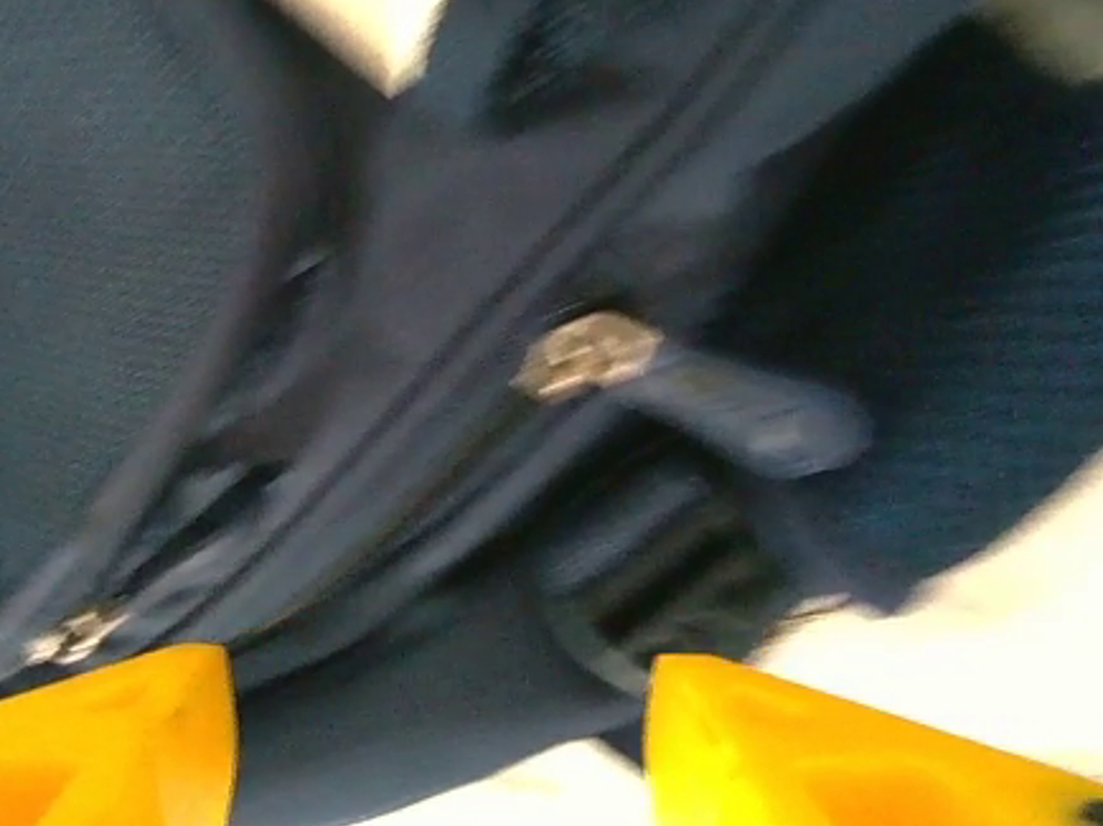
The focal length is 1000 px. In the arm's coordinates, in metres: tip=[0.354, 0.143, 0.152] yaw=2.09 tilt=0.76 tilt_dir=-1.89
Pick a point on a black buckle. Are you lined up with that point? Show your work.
Black buckle: at (677, 588)
Going straight down, the gripper lands at: (668, 606)
Error right in the image: about 0.001 m
Error up in the image: about 0.002 m
Image right, in the arm's axes = (cos(yaw), sin(yaw)) = (cos(2.09), sin(2.09)) = (-0.496, 0.868)
Image up, in the arm's axes = (-sin(yaw), cos(yaw)) = (-0.868, -0.496)
Move = error right * image right + error up * image up = 0.001 * (-0.496, 0.868) + 0.002 * (-0.868, -0.496) = (-0.002, 0.000) m
Target = tip + move = (0.354, 0.143) + (-0.002, 0.000) = (0.352, 0.143) m
Distance to move = sqrt((-0.002)^2 + 0.000^2) = 0.002 m
Lined up (within 0.02 m)? 0.002 < 0.02, so yes
